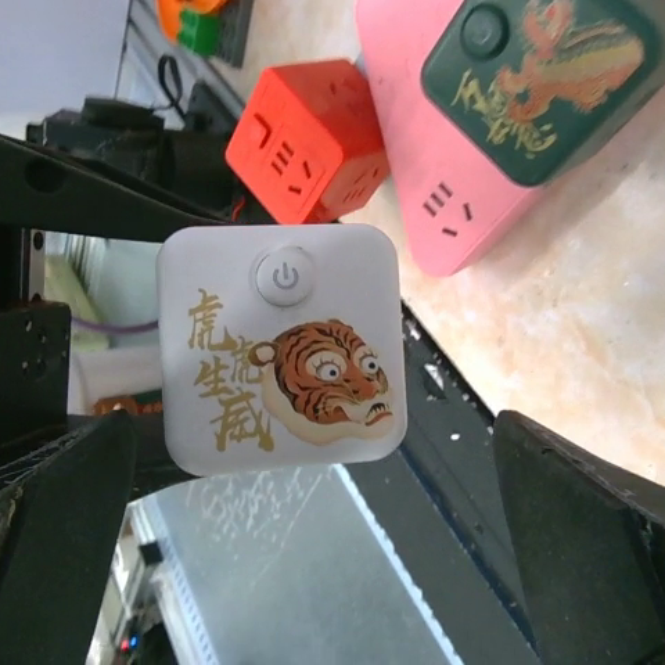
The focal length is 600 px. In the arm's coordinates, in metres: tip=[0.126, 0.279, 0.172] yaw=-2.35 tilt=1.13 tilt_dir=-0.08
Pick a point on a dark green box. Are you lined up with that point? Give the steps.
Dark green box: at (545, 69)
Where the gripper would land, going straight down: (315, 419)
Offset right in the picture ≈ 0.015 m
Offset up in the picture ≈ 0.095 m
Picture right, in the arm's axes = (cos(yaw), sin(yaw)) = (cos(-2.35), sin(-2.35)) = (-0.703, -0.711)
Picture up, in the arm's axes = (-sin(yaw), cos(yaw)) = (0.711, -0.703)
Move = offset right * picture right + offset up * picture up = 0.015 * (-0.703, -0.711) + 0.095 * (0.711, -0.703) = (0.057, -0.077) m
New position = tip + move = (0.126, 0.279) + (0.057, -0.077) = (0.183, 0.202) m
Distance to move = sqrt(0.057^2 + (-0.077)^2) = 0.096 m
Lined up (within 0.02 m)? 0.096 >= 0.02, so no
